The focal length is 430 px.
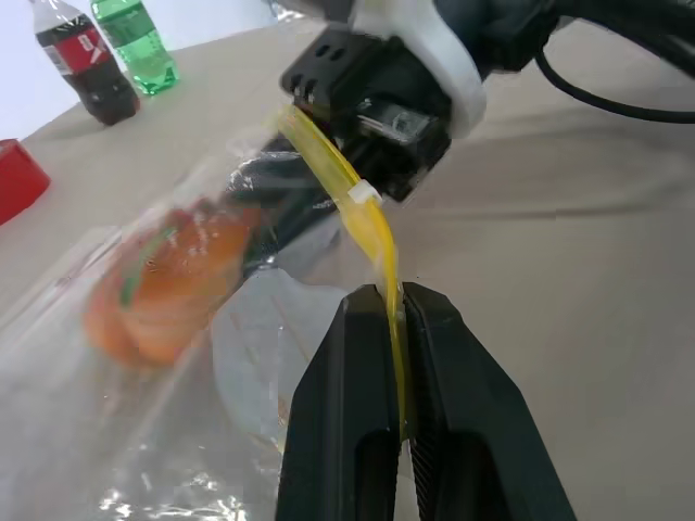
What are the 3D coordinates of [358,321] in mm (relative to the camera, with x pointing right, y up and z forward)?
(2, -10, 76)

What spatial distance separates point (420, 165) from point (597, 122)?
130 mm

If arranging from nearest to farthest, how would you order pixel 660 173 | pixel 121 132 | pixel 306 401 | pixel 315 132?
pixel 306 401
pixel 315 132
pixel 660 173
pixel 121 132

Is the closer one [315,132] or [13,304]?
[315,132]

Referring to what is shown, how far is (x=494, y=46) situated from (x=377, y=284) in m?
0.102

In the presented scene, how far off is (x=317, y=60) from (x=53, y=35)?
468 millimetres

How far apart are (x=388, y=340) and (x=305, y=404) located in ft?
0.058

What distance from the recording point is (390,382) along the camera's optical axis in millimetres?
66

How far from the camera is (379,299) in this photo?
8.6 cm

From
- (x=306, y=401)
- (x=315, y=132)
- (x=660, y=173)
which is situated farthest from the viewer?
(x=660, y=173)

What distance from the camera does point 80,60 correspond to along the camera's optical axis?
1.545 ft

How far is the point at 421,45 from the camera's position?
0.131 m

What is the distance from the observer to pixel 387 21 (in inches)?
5.20

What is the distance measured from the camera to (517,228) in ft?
0.591

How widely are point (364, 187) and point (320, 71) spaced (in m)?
0.057

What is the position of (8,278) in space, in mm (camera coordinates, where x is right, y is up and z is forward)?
(-244, -9, 302)

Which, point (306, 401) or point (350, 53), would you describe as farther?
point (350, 53)

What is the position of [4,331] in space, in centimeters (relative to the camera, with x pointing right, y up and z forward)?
(-20.1, -3.8, 24.7)

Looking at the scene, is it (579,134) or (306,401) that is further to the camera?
(579,134)

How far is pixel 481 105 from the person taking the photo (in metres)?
0.145

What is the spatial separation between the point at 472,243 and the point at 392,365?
0.122m

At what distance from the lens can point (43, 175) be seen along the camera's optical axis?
43.4 cm

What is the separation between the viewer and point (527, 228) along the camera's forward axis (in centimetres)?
17.9
